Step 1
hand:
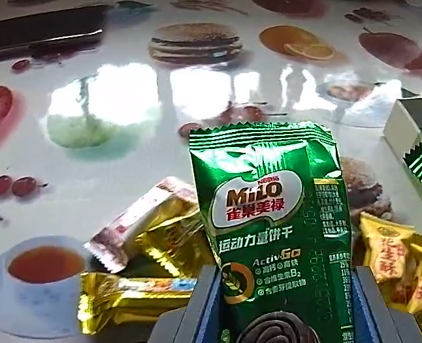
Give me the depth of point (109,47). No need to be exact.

about 39 centimeters

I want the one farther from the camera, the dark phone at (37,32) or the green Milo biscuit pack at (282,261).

the dark phone

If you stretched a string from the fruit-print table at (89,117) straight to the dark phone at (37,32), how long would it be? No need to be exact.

about 16 centimeters

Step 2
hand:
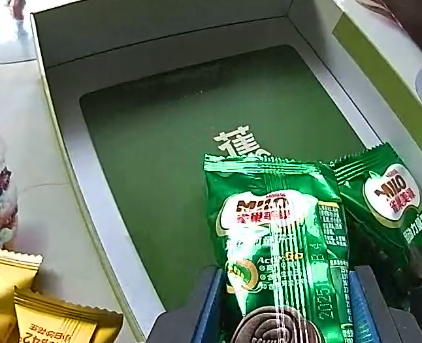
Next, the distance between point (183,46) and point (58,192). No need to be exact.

about 10 centimeters

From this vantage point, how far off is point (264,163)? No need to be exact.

about 13 centimeters

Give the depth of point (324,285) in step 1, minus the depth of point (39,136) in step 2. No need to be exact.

-6 centimeters

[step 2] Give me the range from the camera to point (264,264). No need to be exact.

about 11 centimeters

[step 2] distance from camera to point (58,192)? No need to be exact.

about 16 centimeters

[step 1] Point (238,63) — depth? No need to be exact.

about 37 centimeters

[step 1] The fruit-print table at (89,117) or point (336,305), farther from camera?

the fruit-print table at (89,117)

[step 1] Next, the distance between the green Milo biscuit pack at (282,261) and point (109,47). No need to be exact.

about 33 centimeters

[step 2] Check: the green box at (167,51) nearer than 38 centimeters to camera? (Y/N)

Y

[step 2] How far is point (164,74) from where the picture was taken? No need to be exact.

about 19 centimeters

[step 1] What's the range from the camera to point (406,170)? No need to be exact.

about 28 centimeters

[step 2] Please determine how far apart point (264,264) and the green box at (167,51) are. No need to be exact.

about 13 centimeters

